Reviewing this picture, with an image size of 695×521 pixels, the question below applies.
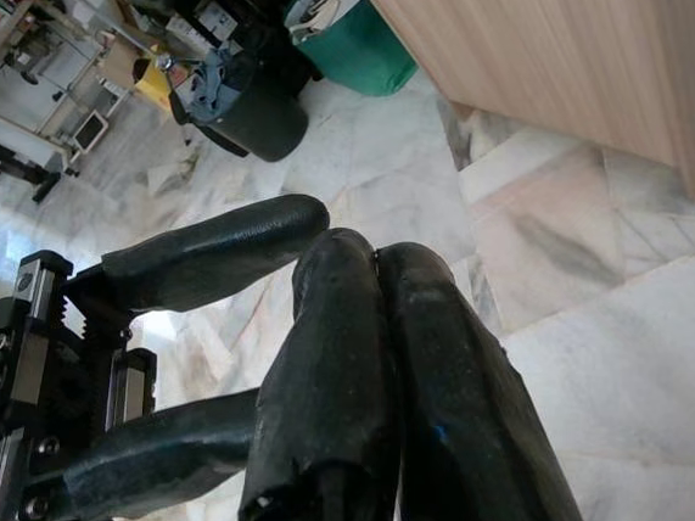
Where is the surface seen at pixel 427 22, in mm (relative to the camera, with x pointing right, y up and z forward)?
(145, 431, 872)

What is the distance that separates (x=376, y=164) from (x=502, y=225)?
451 millimetres

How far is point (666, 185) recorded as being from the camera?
832 mm

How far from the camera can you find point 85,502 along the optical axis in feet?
0.401

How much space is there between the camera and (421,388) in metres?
0.061

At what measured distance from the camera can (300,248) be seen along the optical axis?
155 mm

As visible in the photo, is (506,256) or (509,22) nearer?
(509,22)

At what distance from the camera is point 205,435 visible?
113mm

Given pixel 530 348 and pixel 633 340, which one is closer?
pixel 633 340

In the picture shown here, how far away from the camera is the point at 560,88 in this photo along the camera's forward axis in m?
0.770

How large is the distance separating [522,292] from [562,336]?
114 mm

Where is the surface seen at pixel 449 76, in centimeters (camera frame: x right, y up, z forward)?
(21.6, 38.9, 101.9)

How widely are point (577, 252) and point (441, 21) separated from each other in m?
0.479

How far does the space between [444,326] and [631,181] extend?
96.4 cm

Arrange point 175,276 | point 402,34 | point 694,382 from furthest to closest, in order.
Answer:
point 402,34
point 694,382
point 175,276

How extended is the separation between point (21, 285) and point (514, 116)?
98.2 centimetres

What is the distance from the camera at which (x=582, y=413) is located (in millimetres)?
777

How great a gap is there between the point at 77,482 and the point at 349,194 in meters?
1.263

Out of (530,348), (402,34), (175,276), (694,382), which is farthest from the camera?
(402,34)

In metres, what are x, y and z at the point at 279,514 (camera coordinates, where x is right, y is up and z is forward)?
(-0.008, -0.030, 0.059)

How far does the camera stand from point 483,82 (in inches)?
36.85

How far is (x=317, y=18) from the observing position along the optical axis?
1410 mm
